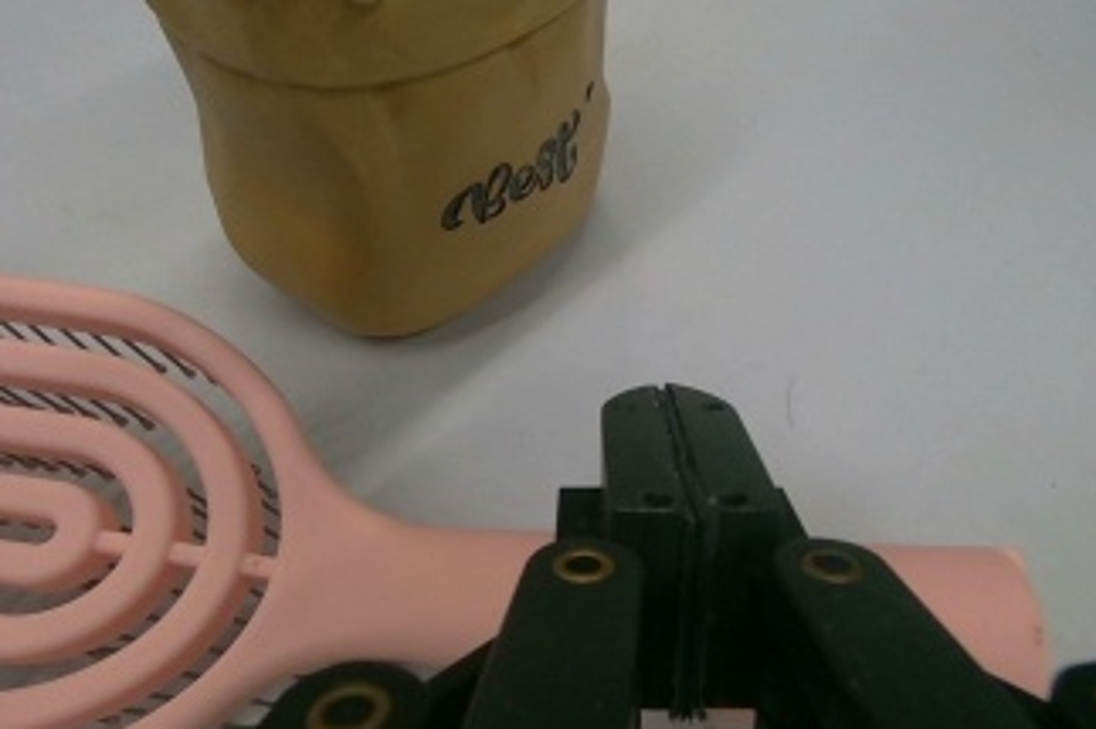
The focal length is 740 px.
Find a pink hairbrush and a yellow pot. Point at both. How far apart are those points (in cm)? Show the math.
Pink hairbrush: at (120, 561), depth ~ 10.2 cm
Yellow pot: at (391, 154), depth ~ 11.6 cm
Offset across the image ~ 7.1 cm
Depth offset = 11.6 - 10.2 = 1.4 cm
Total distance = sqrt(offset across the image**2 + depth offset**2) = sqrt(7.1**2 + 1.4**2) = 7.2 cm
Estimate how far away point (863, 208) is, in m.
0.182
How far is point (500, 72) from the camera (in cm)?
11.7
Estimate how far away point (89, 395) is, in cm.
11.0
